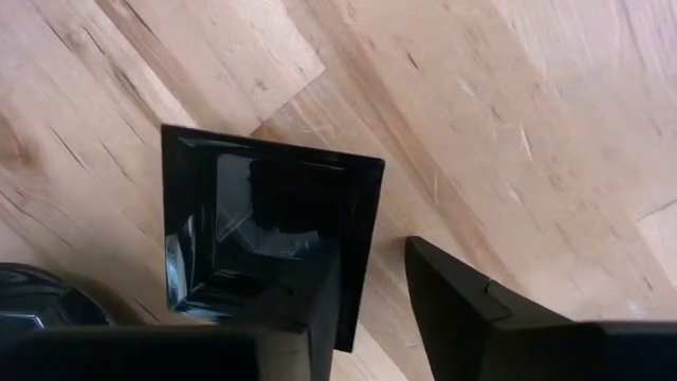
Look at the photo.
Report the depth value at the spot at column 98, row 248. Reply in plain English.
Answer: Close to 0.13 m.
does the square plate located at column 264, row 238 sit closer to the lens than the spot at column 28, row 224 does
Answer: yes
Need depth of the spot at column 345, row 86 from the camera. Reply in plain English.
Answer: Looks like 0.10 m.
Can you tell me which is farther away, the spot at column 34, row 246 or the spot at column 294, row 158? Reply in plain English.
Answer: I think the spot at column 34, row 246.
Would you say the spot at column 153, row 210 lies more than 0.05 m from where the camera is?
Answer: yes
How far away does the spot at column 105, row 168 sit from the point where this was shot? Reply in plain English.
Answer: Depth: 0.12 m.
